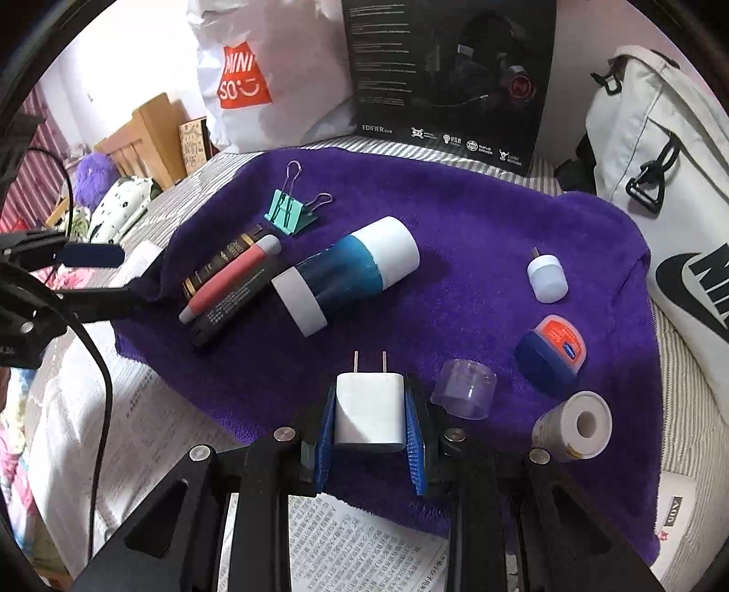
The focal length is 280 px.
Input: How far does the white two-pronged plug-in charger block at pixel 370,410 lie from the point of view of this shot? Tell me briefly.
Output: I'd estimate 10 centimeters.
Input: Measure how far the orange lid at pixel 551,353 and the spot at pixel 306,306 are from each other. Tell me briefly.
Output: ~12 centimeters
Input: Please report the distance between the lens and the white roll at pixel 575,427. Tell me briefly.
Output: Estimated at 8 centimeters.
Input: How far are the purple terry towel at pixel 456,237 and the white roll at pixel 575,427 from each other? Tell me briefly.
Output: 14 centimeters or so.
